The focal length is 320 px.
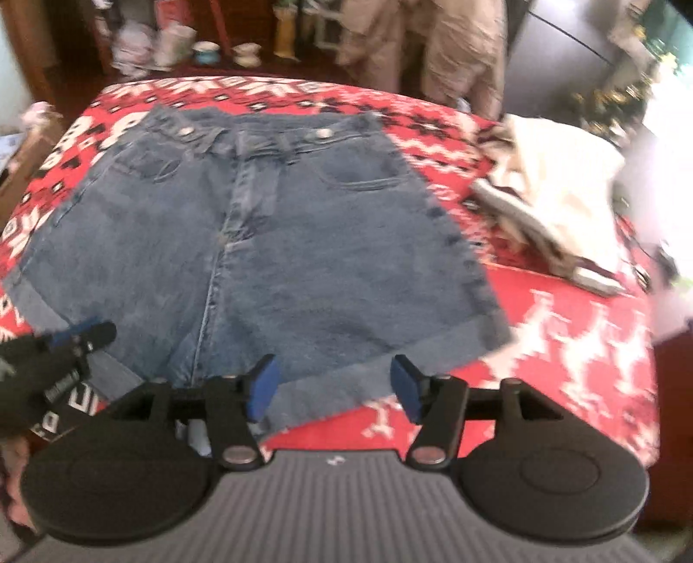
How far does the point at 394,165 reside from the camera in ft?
1.143

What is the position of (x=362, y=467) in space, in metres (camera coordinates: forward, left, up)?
(0.052, -0.005, -0.034)

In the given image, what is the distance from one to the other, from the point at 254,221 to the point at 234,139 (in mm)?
126

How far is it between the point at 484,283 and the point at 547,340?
104 mm

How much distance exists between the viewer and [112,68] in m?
1.258

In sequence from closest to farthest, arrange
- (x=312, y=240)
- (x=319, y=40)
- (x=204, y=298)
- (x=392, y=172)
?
(x=204, y=298), (x=312, y=240), (x=392, y=172), (x=319, y=40)

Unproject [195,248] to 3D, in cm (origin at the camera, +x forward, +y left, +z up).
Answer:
(28.0, 12.9, 3.2)

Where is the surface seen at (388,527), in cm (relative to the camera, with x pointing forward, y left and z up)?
(3.7, -0.8, -3.6)

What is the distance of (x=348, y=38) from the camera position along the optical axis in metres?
0.871

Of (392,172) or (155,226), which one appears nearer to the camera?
(155,226)

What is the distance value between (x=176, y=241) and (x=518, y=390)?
0.297m

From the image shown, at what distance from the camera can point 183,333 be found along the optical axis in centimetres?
24.6

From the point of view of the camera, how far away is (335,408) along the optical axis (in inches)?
9.17

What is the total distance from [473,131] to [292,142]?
288 millimetres

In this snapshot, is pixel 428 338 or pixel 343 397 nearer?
pixel 343 397

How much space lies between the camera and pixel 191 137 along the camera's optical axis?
337 mm

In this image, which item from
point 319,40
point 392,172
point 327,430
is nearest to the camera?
point 327,430

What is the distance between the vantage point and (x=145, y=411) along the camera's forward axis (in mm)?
73

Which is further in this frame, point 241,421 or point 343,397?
point 343,397

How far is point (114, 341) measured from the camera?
0.775ft

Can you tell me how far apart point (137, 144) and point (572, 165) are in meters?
0.578

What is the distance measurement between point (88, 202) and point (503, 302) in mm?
477

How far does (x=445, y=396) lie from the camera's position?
0.263 feet
